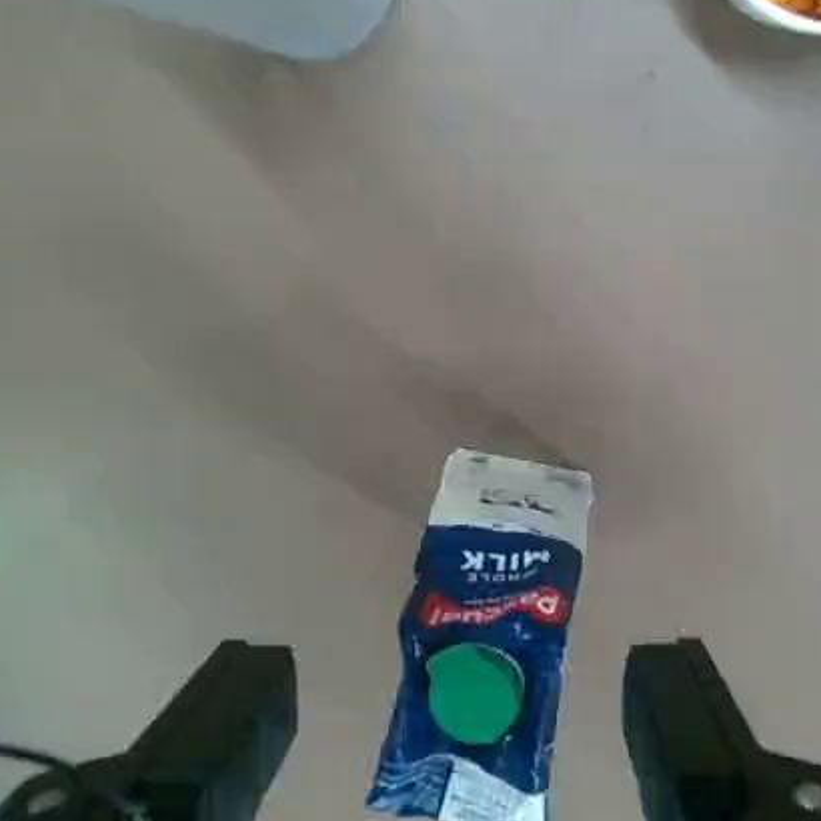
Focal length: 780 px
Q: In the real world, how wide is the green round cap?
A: Approximately 1.3 inches.
